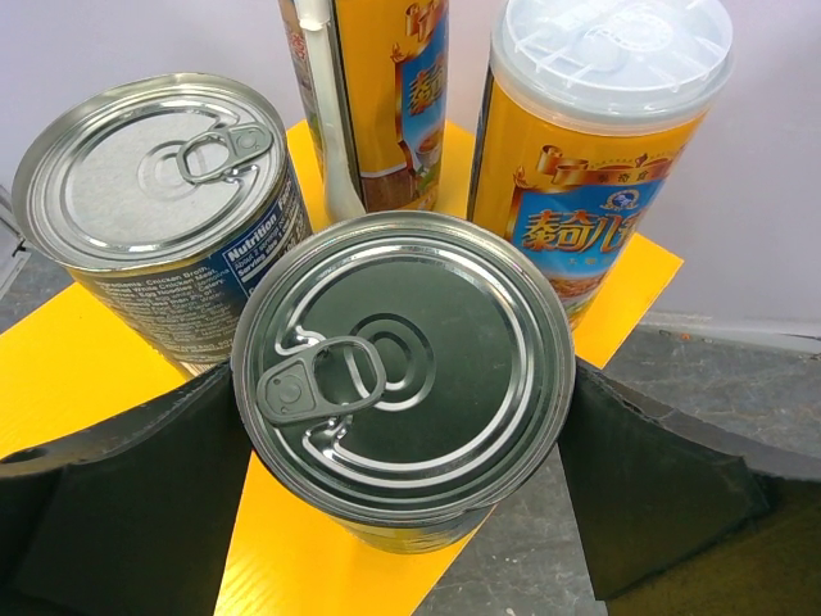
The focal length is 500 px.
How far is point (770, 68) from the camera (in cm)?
34.9
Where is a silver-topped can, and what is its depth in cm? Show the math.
Location: (160, 189)
Endpoints: (93, 293), (260, 95)
Apparent size = √((260 − 93)² + (293 − 95)²) = 259 px
True size ≈ 8.5 cm
Depth = focal length × true size ÷ apparent size = 500 × 8.5 ÷ 259 = 16.4 cm
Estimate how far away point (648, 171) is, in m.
0.142
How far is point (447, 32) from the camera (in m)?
0.201
